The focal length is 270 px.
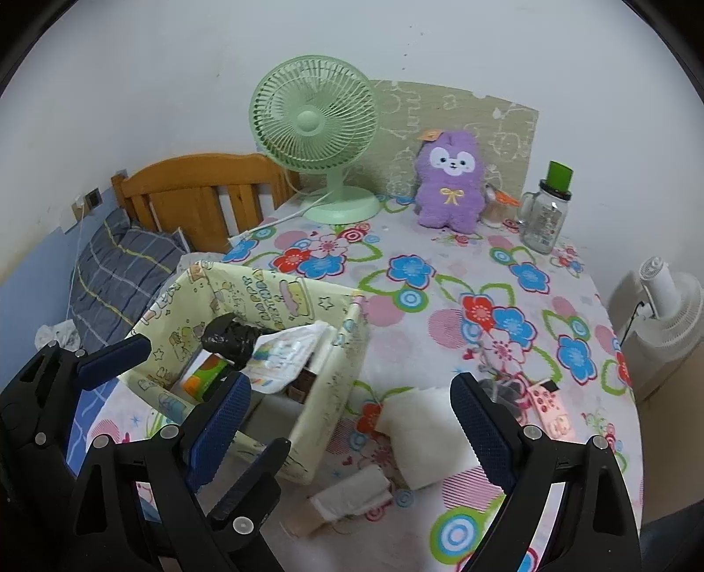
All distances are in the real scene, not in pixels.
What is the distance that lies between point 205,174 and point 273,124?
45.2cm

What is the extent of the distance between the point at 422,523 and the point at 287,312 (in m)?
0.237

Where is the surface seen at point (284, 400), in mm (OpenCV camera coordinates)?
(-65, 97, 247)

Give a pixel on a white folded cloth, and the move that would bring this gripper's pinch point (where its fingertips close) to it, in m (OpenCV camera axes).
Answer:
(425, 436), offset (0.063, 0.078, 0.074)

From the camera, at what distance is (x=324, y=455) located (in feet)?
0.709

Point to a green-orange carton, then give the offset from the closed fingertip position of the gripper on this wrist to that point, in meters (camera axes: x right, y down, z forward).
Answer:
(205, 374), offset (-0.146, 0.037, 0.107)

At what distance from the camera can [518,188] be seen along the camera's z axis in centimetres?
49.9

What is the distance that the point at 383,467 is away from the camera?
0.206 meters

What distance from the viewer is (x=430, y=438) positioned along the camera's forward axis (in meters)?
0.202

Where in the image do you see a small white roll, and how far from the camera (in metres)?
(352, 493), 0.177 metres

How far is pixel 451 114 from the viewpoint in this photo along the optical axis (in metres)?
0.445

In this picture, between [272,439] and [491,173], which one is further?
[491,173]

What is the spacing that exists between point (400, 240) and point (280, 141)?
271 millimetres

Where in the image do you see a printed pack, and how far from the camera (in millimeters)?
[286,357], 193 millimeters

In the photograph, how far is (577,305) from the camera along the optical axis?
340mm

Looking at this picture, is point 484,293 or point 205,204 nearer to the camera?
point 484,293

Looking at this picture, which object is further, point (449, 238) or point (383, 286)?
point (449, 238)

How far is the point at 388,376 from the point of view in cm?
27.5

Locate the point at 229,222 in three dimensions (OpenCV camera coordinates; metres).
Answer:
(-0.397, -0.261, 0.807)

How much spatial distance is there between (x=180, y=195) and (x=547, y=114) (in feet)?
3.563

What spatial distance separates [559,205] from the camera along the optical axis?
370 millimetres
